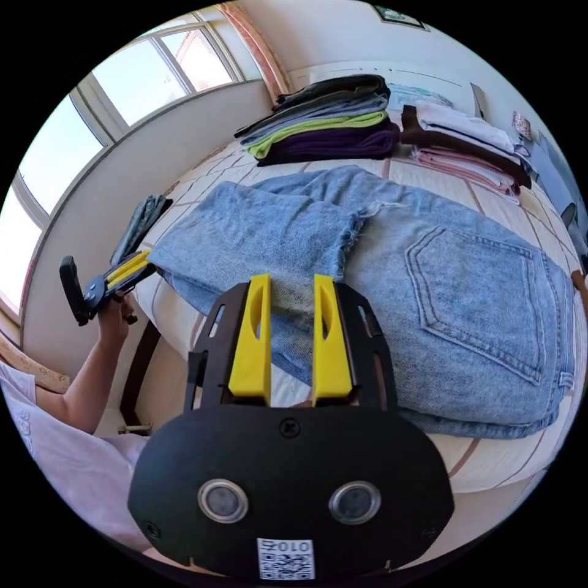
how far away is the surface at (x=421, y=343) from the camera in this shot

120 mm.

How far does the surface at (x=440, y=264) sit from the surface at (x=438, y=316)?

61 mm.

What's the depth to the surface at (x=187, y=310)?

258 mm.

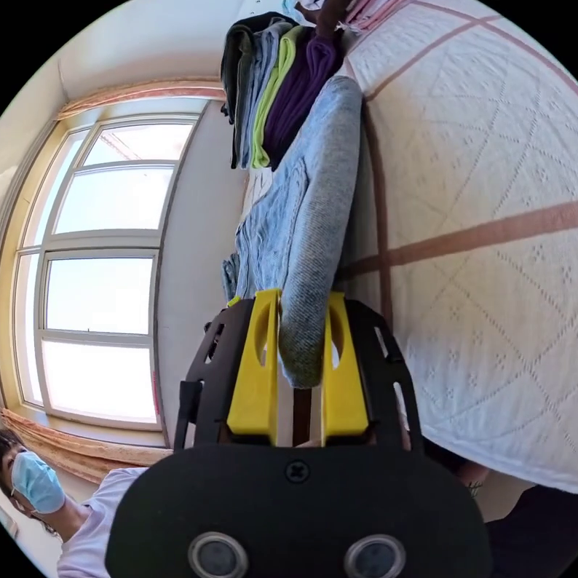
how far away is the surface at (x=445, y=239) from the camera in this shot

103 mm.

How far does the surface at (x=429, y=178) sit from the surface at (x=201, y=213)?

1473 mm.

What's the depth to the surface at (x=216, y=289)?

1307 mm.

